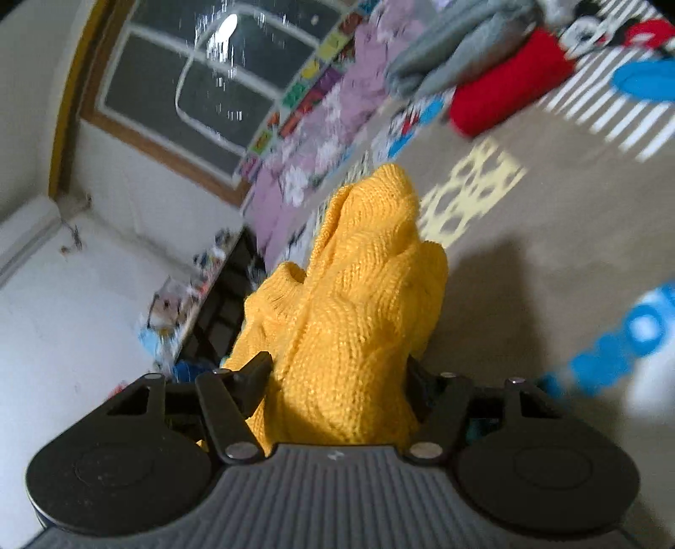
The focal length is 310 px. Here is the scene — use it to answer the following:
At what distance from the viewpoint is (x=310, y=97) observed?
1.51 m

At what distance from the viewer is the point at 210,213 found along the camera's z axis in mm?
2048

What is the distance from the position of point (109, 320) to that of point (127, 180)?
1.05 m

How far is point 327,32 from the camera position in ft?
4.20

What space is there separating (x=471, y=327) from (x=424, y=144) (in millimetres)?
407

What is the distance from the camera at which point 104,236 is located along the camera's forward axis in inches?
79.26

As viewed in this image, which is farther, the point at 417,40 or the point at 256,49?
the point at 256,49

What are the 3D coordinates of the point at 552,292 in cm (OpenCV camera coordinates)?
(14.6, 0.4, 17.2)

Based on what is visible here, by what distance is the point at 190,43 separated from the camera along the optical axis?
1.31 metres

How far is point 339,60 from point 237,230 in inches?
51.86

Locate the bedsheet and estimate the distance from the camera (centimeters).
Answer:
[549,220], 19.9 centimeters

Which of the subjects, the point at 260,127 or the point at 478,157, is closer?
the point at 478,157

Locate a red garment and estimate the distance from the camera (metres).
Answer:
(506,85), 0.272 metres

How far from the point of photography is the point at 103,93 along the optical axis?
4.833 feet

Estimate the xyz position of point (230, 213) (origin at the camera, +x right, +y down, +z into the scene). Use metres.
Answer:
(-0.710, -0.499, 2.038)

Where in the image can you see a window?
(203, 85)

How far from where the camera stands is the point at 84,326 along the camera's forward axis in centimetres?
153.8

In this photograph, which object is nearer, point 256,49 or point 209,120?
point 256,49

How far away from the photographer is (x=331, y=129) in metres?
1.32

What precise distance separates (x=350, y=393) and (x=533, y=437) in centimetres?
5.7
